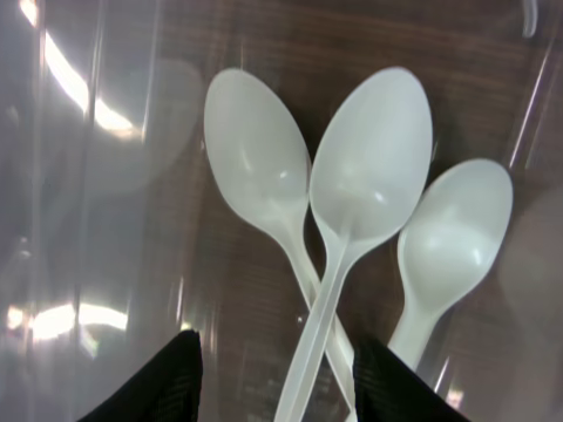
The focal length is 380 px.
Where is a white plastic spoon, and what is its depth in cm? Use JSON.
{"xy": [453, 232], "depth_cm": 13.5}
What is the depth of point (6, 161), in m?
0.173
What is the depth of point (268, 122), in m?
0.145
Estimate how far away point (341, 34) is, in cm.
13.9
